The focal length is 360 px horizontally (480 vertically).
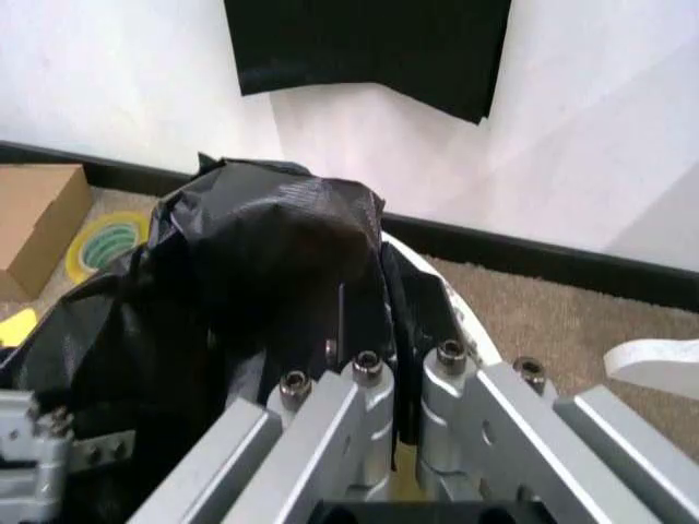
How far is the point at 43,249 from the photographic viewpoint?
0.563 m

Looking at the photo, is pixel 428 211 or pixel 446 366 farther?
pixel 428 211

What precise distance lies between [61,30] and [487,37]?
587 millimetres

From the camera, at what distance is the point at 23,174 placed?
620mm

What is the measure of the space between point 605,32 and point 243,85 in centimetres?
39.8

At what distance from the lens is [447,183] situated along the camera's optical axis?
1.649ft

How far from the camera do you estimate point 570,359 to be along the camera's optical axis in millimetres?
475

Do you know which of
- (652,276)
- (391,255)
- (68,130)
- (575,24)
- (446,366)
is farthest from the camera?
(68,130)

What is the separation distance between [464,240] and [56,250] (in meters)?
0.665

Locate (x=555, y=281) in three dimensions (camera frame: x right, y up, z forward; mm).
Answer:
(321, -17, 539)

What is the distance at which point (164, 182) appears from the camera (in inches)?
25.21

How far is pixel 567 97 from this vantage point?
1.306 feet

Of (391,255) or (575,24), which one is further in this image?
(575,24)

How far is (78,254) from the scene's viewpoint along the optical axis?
542 mm

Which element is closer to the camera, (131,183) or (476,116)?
(476,116)

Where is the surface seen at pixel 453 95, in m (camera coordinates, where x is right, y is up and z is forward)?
(0.119, 0.140, 0.387)

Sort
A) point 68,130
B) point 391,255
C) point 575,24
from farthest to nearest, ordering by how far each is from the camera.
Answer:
1. point 68,130
2. point 575,24
3. point 391,255

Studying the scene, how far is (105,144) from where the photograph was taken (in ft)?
2.057

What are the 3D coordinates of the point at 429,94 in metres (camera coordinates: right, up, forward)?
(0.096, 0.146, 0.401)

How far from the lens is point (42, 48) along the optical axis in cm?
54.3

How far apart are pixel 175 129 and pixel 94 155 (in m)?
0.210

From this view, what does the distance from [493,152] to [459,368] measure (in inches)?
16.90

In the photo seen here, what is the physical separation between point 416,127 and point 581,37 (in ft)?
0.615
